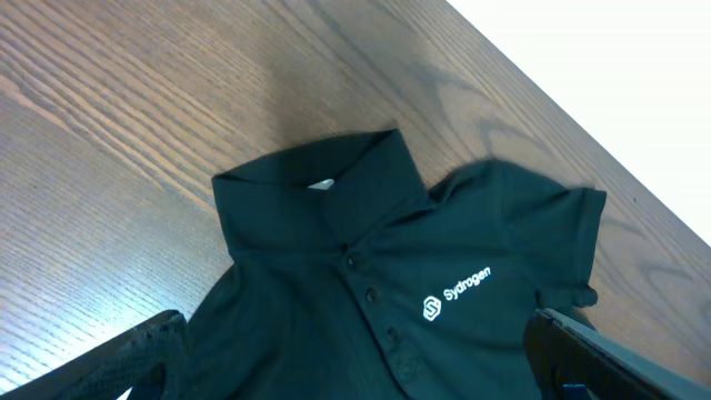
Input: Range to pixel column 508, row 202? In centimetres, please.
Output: 41.3cm
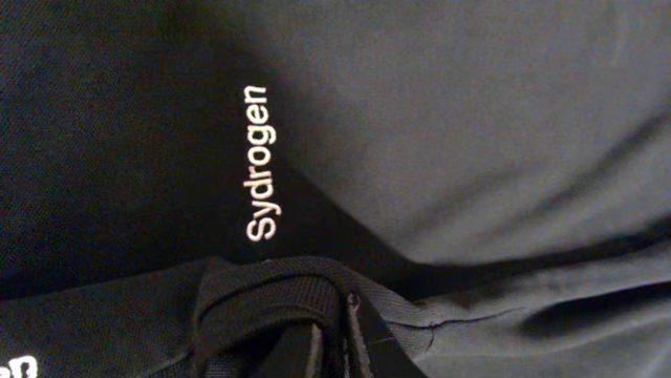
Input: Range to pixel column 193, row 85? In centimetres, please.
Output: 13.0cm
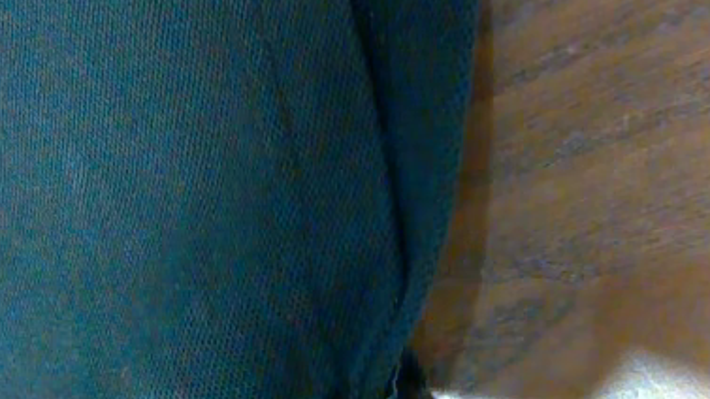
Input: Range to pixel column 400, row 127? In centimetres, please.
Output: 8.9cm
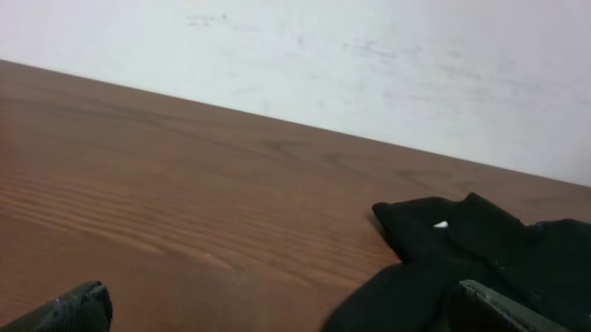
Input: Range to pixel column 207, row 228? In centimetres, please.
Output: 35.5cm
